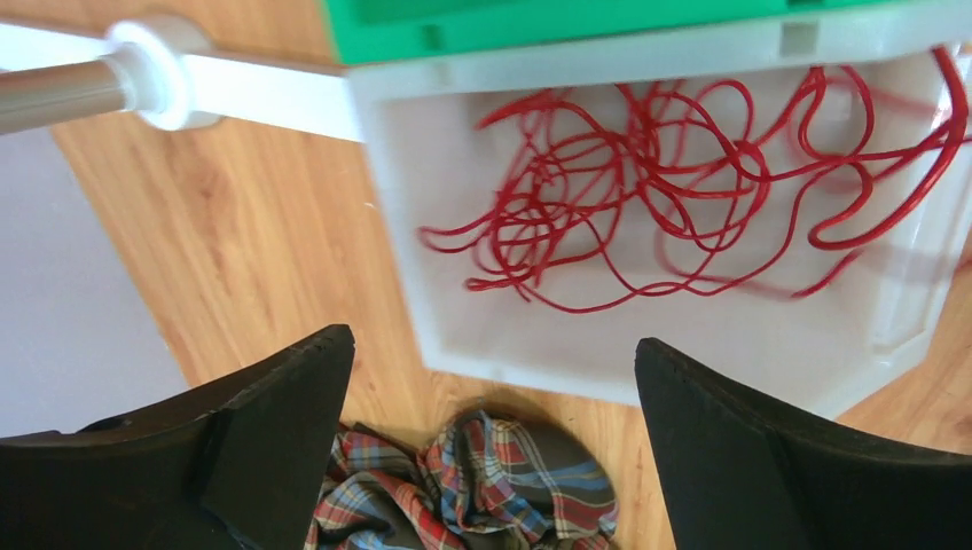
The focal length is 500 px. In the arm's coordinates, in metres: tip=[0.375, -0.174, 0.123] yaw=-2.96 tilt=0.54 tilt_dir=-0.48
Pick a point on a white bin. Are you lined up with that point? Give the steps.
White bin: pixel (818, 348)
Going straight down, the gripper lands at: (587, 219)
Offset right in the image: about 0.094 m
Offset up in the image: about -0.010 m
Image right, in the arm's axes = (cos(yaw), sin(yaw)) = (cos(-2.96), sin(-2.96)) = (-0.984, -0.181)
Image up, in the arm's axes = (-sin(yaw), cos(yaw)) = (0.181, -0.984)
Move = offset right * image right + offset up * image up = 0.094 * (-0.984, -0.181) + (-0.010) * (0.181, -0.984) = (-0.094, -0.007) m
New position = tip + move = (0.375, -0.174) + (-0.094, -0.007) = (0.281, -0.181) m
Length of the move = sqrt((-0.094)^2 + (-0.007)^2) = 0.094 m
Lined up (within 0.02 m)? 0.094 >= 0.02, so no
